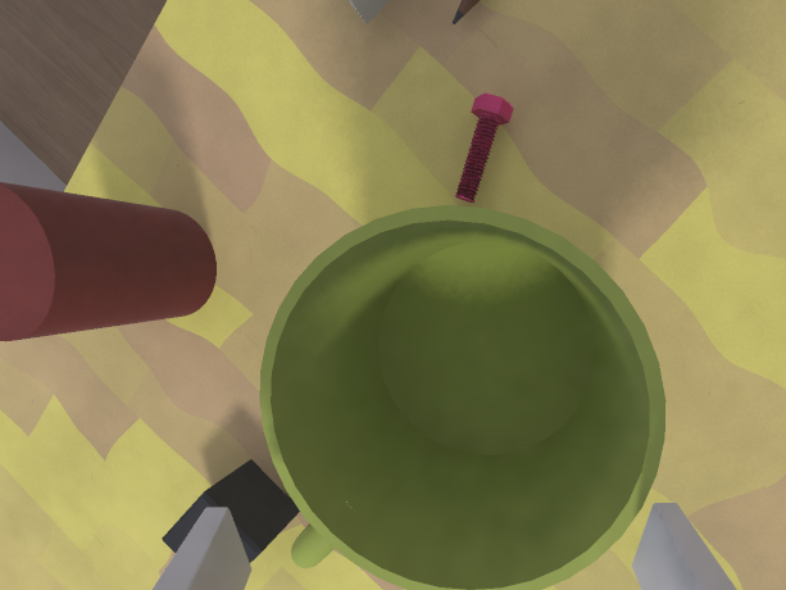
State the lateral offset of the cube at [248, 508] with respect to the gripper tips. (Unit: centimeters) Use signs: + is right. -8.1
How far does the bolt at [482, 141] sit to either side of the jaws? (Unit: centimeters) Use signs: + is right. 1.6
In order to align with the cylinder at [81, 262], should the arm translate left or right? left
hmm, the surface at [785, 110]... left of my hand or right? right
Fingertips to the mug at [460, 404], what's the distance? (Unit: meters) 0.093
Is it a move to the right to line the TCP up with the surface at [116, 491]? nope
